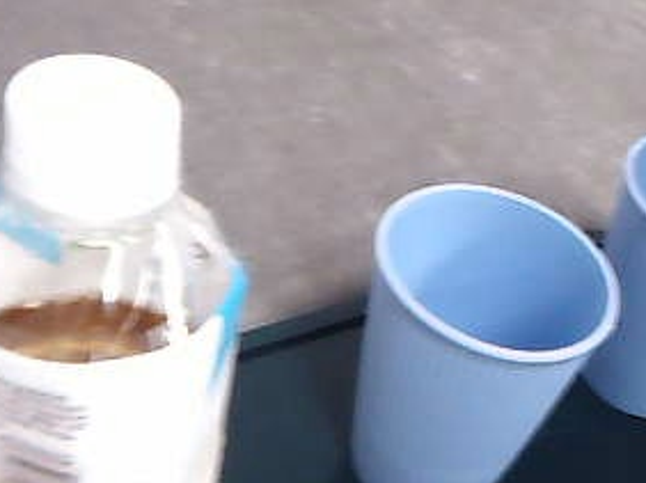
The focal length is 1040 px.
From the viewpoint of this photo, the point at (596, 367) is 44.0 centimeters away.
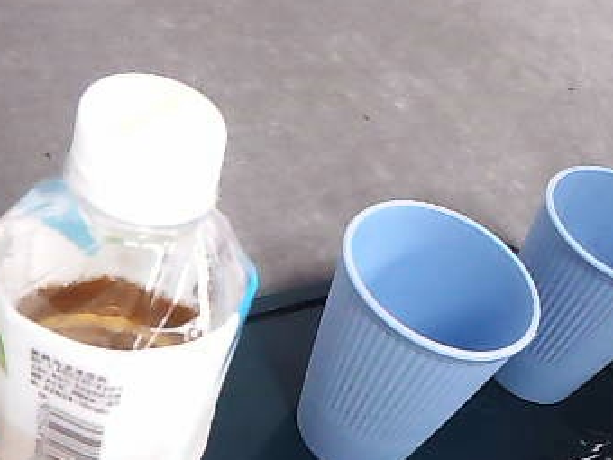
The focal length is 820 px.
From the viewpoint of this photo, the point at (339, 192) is 52.0 centimeters away.
